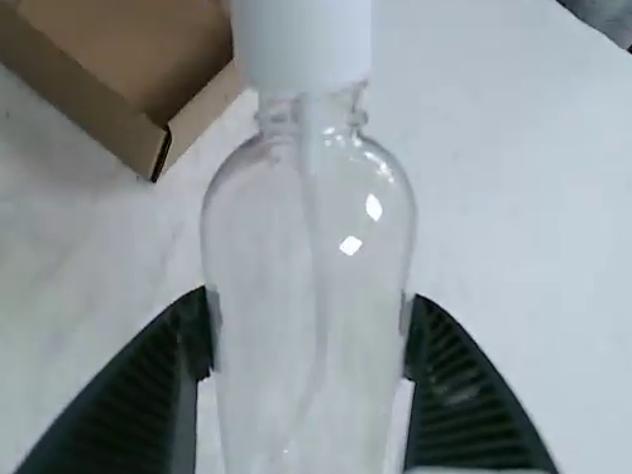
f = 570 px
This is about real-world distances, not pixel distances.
direct distance pixel (417, 446)–pixel (444, 278): 26.2 cm
direct distance pixel (62, 352)–pixel (515, 269): 27.2 cm
direct distance pixel (46, 91)–pixel (178, 372): 23.0 cm
depth reading for pixel (149, 426): 9.2 cm
z offset pixel (62, 352) from pixel (178, 372): 14.2 cm
nearer to lens (pixel (46, 91) / pixel (444, 278)): Pixel (46, 91)
nearer to lens (pixel (515, 269) / pixel (417, 446)): Pixel (417, 446)
